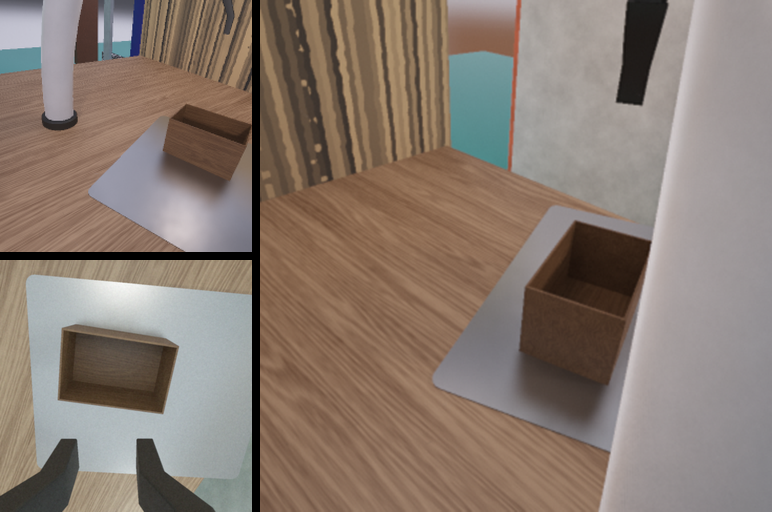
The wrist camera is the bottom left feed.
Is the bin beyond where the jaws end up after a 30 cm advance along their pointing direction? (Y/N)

N

